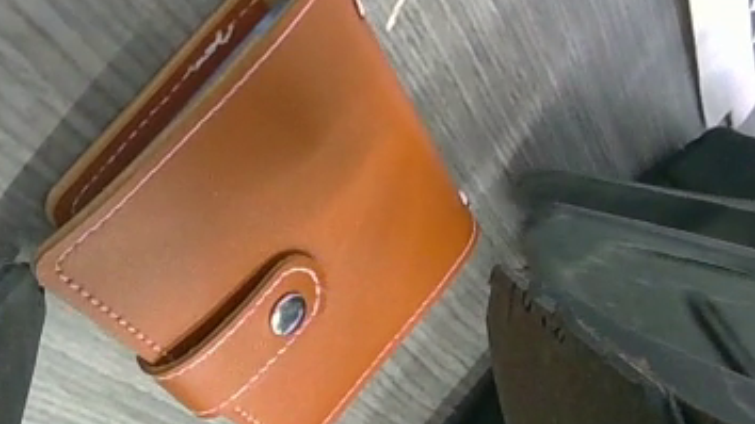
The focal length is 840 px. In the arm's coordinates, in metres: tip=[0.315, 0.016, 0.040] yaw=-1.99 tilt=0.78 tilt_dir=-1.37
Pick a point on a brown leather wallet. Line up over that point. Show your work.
Brown leather wallet: pixel (265, 222)
Where the gripper would land: (212, 244)
Offset right in the image: about 0.013 m
Offset up in the image: about 0.001 m
Image right, in the arm's axes = (cos(yaw), sin(yaw)) = (cos(-1.99), sin(-1.99)) = (-0.407, -0.913)
Image up, in the arm's axes = (-sin(yaw), cos(yaw)) = (0.913, -0.407)
Move = offset right * image right + offset up * image up = 0.013 * (-0.407, -0.913) + 0.001 * (0.913, -0.407) = (-0.004, -0.012) m
New position = tip + move = (0.315, 0.016) + (-0.004, -0.012) = (0.311, 0.004) m
Length of the move = sqrt((-0.004)^2 + (-0.012)^2) = 0.013 m
Already lined up (within 0.02 m)? 0.013 < 0.02, so yes
